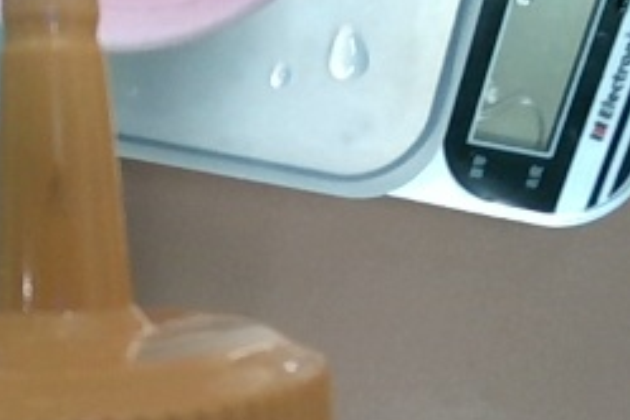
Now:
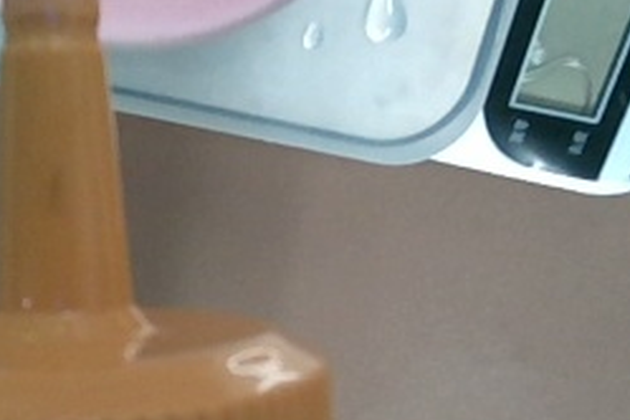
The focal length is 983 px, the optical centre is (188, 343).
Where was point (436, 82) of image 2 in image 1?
[398, 118]
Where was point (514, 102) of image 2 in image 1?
[472, 139]
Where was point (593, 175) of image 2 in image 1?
[549, 208]
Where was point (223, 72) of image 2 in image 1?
[195, 111]
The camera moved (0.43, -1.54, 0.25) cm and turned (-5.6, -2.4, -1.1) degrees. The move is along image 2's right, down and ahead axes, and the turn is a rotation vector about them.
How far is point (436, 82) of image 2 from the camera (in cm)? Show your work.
Match in image 1: (398, 118)
Lens distortion: small
Without the rotation = (398, 118) rotated by (5.6, 2.4, 1.1) degrees = (453, 16)
Disparity in y = 16 - 82 = -66 px
Pixels from centre = 16 - 343 = -327 px
Depth = (focal length × move down - pixels from centre × move ahead) / disparity = (983 × (-1.54) - (-327) × 0.25) / (-66) = (-1513.82 - (-81.75)) / (-66) = -1432.07 / (-66) = 21.7 cm
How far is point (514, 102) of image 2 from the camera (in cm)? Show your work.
Match in image 1: (472, 139)
Lens distortion: small
Without the rotation = (472, 139) rotated by (5.6, 2.4, 1.1) degrees = (530, 39)
Disparity in y = 39 - 102 = -63 px
Pixels from centre = 39 - 343 = -304 px
Depth = (focal length × move down - pixels from centre × move ahead) / disparity = (983 × (-1.54) - (-304) × 0.25) / (-63) = (-1513.82 - (-76)) / (-63) = -1437.82 / (-63) = 22.8 cm
